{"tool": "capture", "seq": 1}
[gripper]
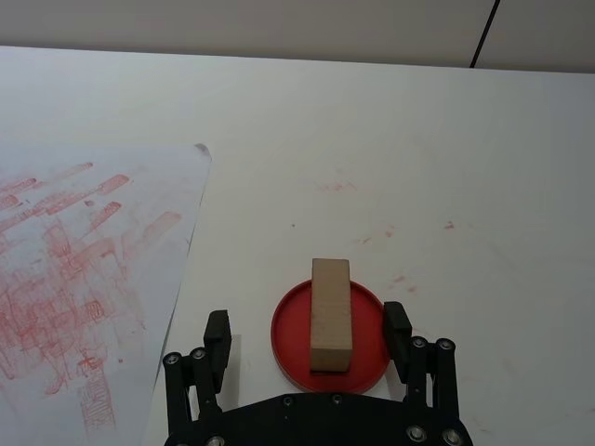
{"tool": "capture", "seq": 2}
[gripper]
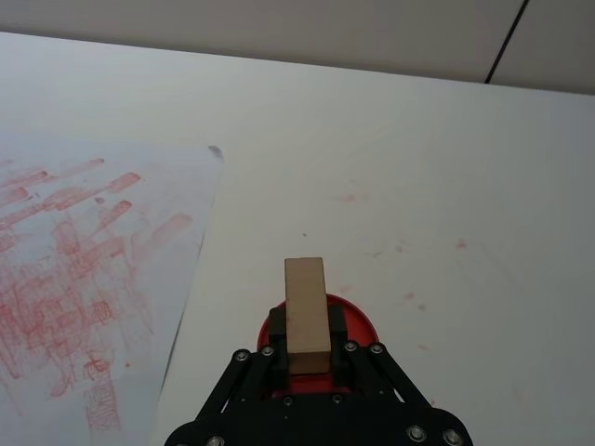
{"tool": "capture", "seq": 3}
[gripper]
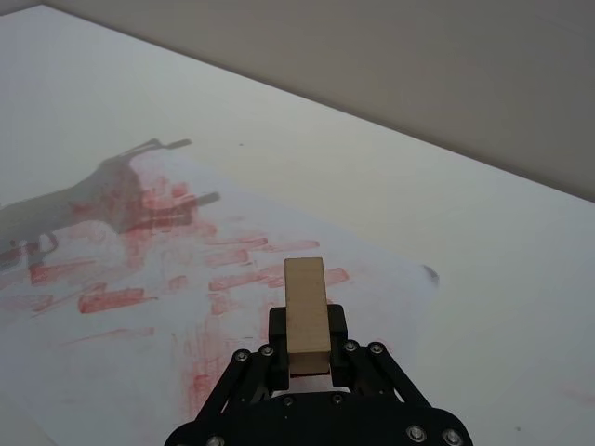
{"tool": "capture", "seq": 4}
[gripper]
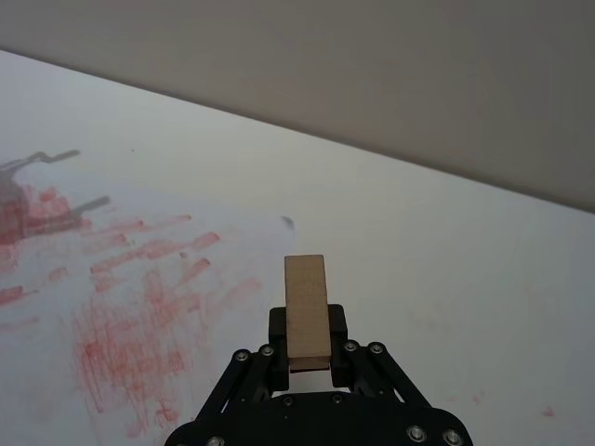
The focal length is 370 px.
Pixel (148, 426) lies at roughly 21.0 cm from the camera.
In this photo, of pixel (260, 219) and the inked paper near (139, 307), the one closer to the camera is the inked paper near (139, 307).
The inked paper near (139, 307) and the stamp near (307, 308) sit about 15.9 cm from each other.
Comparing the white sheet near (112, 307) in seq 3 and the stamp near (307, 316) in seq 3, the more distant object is the white sheet.
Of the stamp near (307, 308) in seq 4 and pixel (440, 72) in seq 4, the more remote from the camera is pixel (440, 72) in seq 4.
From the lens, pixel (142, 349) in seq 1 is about 19.9 cm away.
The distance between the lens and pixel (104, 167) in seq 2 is 27.5 cm.
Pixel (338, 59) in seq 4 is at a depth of 34.5 cm.
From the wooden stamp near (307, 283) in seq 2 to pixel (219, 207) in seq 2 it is 11.9 cm.
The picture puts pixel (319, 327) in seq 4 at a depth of 15.3 cm.
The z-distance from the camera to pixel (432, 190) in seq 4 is 35.0 cm.
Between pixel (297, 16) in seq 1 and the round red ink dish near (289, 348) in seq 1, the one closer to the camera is the round red ink dish near (289, 348) in seq 1.
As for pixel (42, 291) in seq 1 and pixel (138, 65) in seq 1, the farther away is pixel (138, 65) in seq 1.
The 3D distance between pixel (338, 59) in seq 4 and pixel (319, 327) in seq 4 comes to 27.7 cm.
